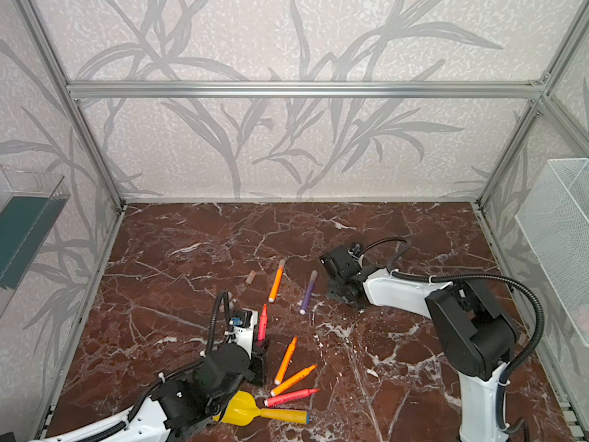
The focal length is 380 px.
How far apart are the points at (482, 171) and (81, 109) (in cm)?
117.5
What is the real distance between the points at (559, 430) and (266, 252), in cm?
78.9
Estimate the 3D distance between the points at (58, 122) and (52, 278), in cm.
39.1
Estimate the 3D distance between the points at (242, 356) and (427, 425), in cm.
46.4
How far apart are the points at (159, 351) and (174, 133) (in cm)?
59.3
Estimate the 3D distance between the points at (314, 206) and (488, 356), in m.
0.770
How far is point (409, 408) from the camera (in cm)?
84.1
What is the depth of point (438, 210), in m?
1.225
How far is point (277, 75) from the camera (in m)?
0.962
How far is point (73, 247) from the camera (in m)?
1.037
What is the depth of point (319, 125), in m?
1.074
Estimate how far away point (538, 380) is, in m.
0.876
